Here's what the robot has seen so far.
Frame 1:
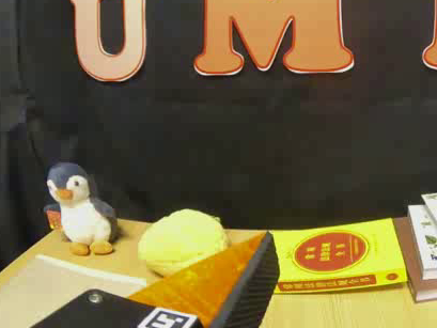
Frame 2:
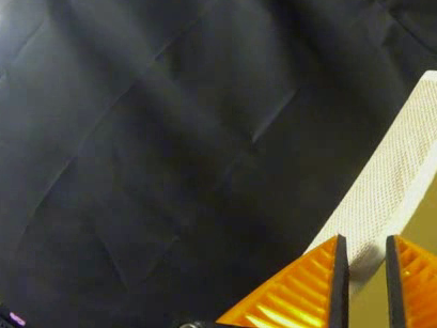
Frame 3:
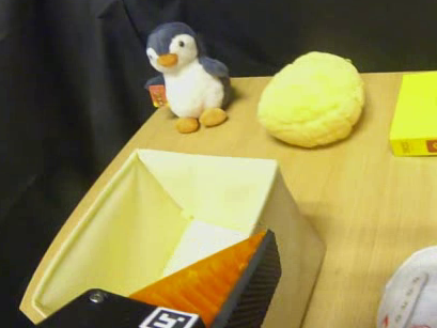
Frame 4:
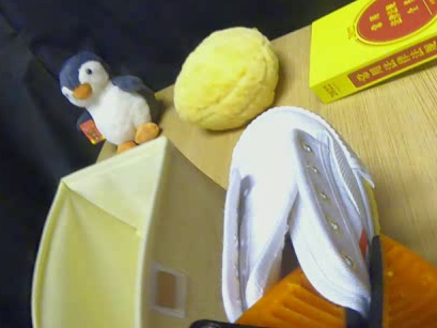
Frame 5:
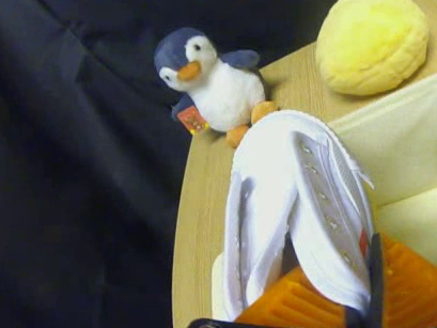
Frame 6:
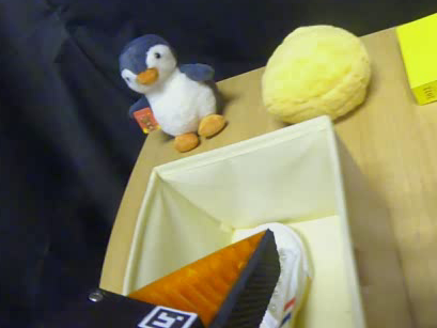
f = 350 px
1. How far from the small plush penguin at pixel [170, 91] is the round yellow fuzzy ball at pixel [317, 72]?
278 mm
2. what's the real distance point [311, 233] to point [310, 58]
255 mm
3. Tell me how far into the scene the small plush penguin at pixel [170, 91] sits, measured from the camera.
603 mm
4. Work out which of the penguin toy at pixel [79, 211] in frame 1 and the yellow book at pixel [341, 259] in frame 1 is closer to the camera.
The yellow book
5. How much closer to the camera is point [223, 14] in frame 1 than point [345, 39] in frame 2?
233 mm
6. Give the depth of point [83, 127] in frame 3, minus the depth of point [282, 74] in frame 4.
636 mm
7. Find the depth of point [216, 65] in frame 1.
765 mm
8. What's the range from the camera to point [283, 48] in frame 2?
983 mm
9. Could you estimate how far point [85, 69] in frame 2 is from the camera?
1015 mm
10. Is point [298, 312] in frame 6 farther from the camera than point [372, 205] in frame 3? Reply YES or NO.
NO
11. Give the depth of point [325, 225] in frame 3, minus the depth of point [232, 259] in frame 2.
-592 mm
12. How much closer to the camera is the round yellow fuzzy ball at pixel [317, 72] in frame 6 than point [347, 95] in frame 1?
267 mm
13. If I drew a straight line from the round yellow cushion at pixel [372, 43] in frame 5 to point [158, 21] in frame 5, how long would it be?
615 mm
